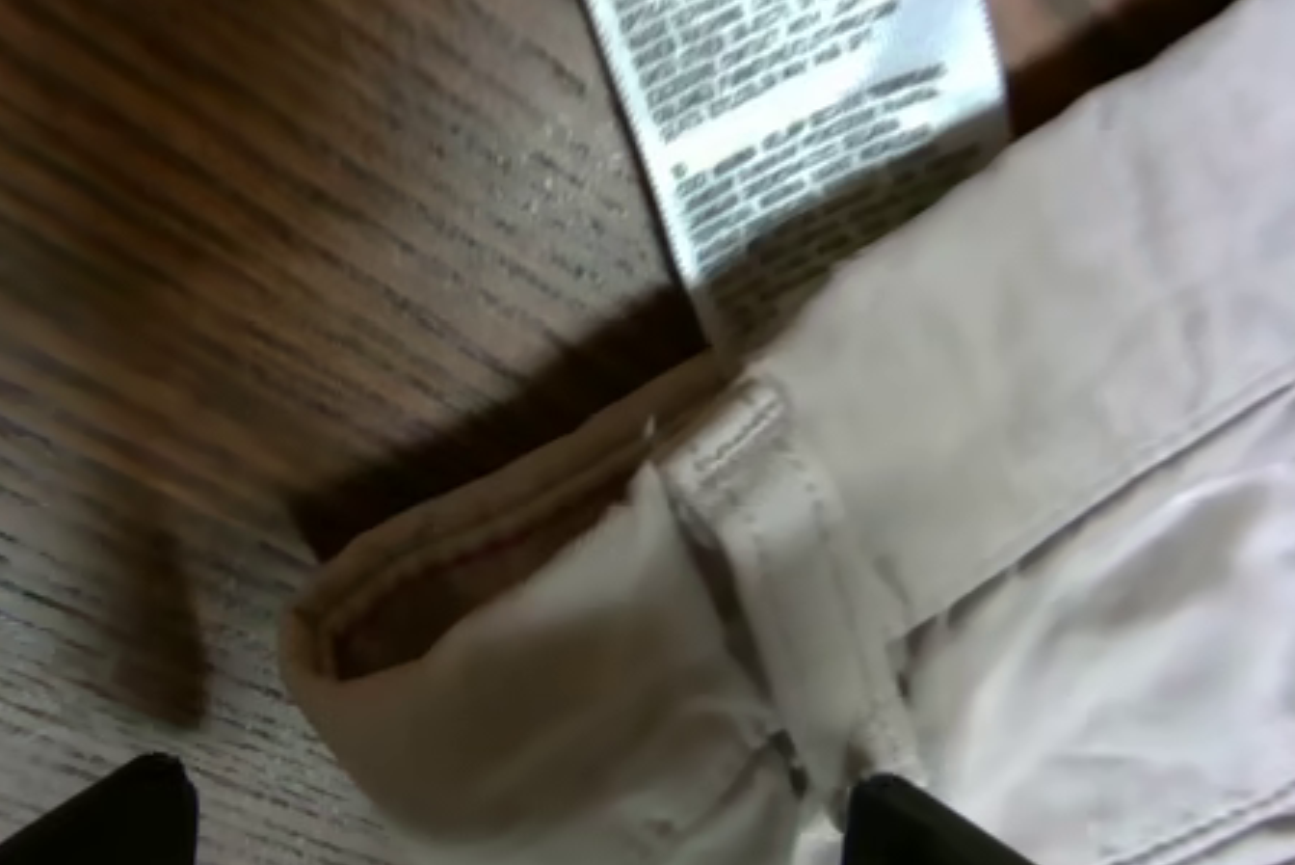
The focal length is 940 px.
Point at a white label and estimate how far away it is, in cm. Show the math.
Position in the image: (802, 65)
Endpoints: (643, 158), (990, 39)
Size in the image = sqrt((990 - 643)**2 + (158 - 39)**2) = 367 px
Physical size ~ 3.7 cm
Distance = focal length * physical size / size in the image = 940 * 3.7 / 367 = 9.5 cm
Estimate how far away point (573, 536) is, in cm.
9.0
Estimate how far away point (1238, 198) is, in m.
0.095
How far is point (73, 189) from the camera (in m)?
0.084
